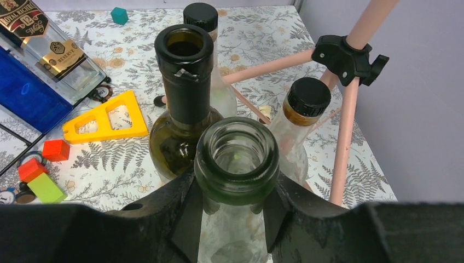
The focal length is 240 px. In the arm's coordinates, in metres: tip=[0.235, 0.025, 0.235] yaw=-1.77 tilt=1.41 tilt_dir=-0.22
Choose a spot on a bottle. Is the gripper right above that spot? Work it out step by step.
Bottle: pixel (236, 166)
Going straight down, the gripper lands at: (232, 163)
Error right in the picture ≈ -0.001 m
Error up in the picture ≈ -0.015 m
Picture right, in the arm's axes = (cos(yaw), sin(yaw)) = (cos(-1.77), sin(-1.77)) = (-0.198, -0.980)
Picture up, in the arm's axes = (-sin(yaw), cos(yaw)) = (0.980, -0.198)
Move = error right · picture right + error up · picture up = -0.001 · (-0.198, -0.980) + (-0.015) · (0.980, -0.198) = (-0.015, 0.004) m
Goal = tip + move = (0.235, 0.025) + (-0.015, 0.004) = (0.220, 0.029) m
Length of the move = √((-0.015)² + 0.004²) = 0.016 m
Lined up (within 0.02 m)? 0.016 < 0.02, so yes
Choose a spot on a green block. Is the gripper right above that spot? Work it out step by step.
Green block: pixel (42, 186)
Going straight down, the gripper lands at: (232, 163)
Error right in the picture ≈ -0.254 m
Error up in the picture ≈ 0.048 m, ignoring height (the point only appears below the landing spot because of the viewpoint)
Picture right, in the arm's axes = (cos(yaw), sin(yaw)) = (cos(-1.77), sin(-1.77)) = (-0.198, -0.980)
Picture up, in the arm's axes = (-sin(yaw), cos(yaw)) = (0.980, -0.198)
Move = error right · picture right + error up · picture up = -0.254 · (-0.198, -0.980) + 0.048 · (0.980, -0.198) = (0.097, 0.239) m
Goal = tip + move = (0.235, 0.025) + (0.097, 0.239) = (0.332, 0.264) m
Length of the move = √(0.097² + 0.239²) = 0.258 m
Lined up (within 0.02 m)? 0.258 ≥ 0.02, so no
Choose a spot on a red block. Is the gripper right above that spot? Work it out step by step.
Red block: pixel (55, 152)
Going straight down, the gripper lands at: (232, 163)
Error right in the picture ≈ -0.250 m
Error up in the picture ≈ 0.097 m
Picture right, in the arm's axes = (cos(yaw), sin(yaw)) = (cos(-1.77), sin(-1.77)) = (-0.198, -0.980)
Picture up, in the arm's axes = (-sin(yaw), cos(yaw)) = (0.980, -0.198)
Move = error right · picture right + error up · picture up = -0.250 · (-0.198, -0.980) + 0.097 · (0.980, -0.198) = (0.145, 0.226) m
Goal = tip + move = (0.235, 0.025) + (0.145, 0.226) = (0.380, 0.251) m
Length of the move = √(0.145² + 0.226²) = 0.269 m
Lined up (within 0.02 m)? 0.269 ≥ 0.02, so no
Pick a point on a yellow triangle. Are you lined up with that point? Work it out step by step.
Yellow triangle: pixel (105, 133)
Going straight down, the gripper lands at: (232, 163)
Error right in the picture ≈ -0.191 m
Error up in the picture ≈ 0.138 m
Picture right, in the arm's axes = (cos(yaw), sin(yaw)) = (cos(-1.77), sin(-1.77)) = (-0.198, -0.980)
Picture up, in the arm's axes = (-sin(yaw), cos(yaw)) = (0.980, -0.198)
Move = error right · picture right + error up · picture up = -0.191 · (-0.198, -0.980) + 0.138 · (0.980, -0.198) = (0.173, 0.160) m
Goal = tip + move = (0.235, 0.025) + (0.173, 0.160) = (0.408, 0.185) m
Length of the move = √(0.173² + 0.160²) = 0.236 m
Lined up (within 0.02 m)? 0.236 ≥ 0.02, so no
